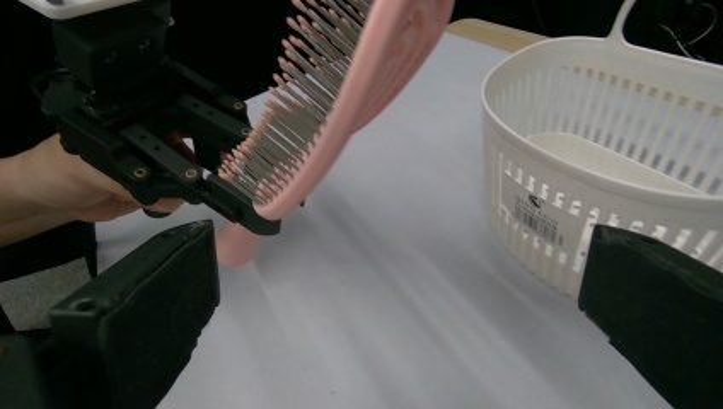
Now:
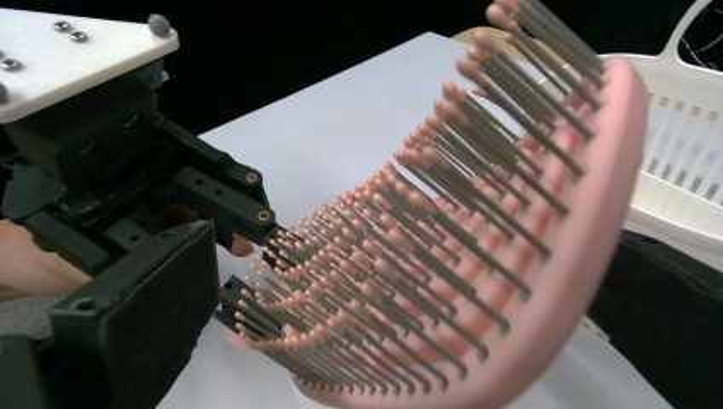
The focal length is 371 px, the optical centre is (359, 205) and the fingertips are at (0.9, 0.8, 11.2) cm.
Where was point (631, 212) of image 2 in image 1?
[558, 166]
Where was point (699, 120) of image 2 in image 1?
[643, 96]
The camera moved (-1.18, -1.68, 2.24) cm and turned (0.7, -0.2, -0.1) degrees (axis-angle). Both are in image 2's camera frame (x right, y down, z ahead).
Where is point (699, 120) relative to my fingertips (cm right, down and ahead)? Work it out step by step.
Same point in image 1: (643, 96)
Lens distortion: small
Without the rotation = (643, 96) rotated by (-0.7, 0.2, 0.1) degrees = (644, 101)
Parallax in x = 644 − 699 = -55 px
Pixels from centre = 644 − 359 = 285 px
Depth = (focal length × move right − pixels from centre × move ahead) ÷ parallax = (371 × (-1.18) − 285 × 2.24) ÷ (-55) = (-437.78 − 638.4) ÷ (-55) = -1076.18 ÷ (-55) = 19.6 cm
Right of the camera ≈ 18.1 cm
Down from the camera ≈ -4.6 cm
Offset = (right, down, depth) − fingertips = (18.1, -4.6, 19.6) − (0.9, 0.8, 11.2) = (17.2, -5.4, 8.4) cm
If I closed now, would that point be between the fingertips? no
